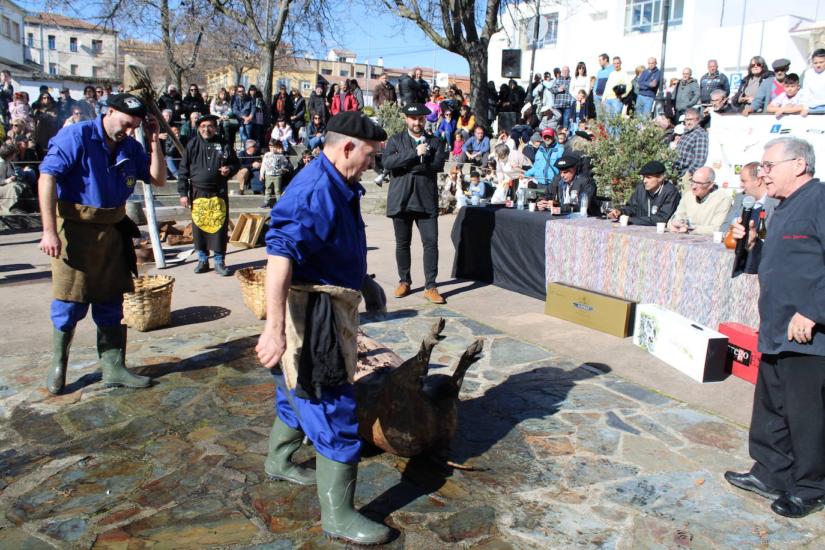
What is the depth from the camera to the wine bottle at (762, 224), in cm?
434.4
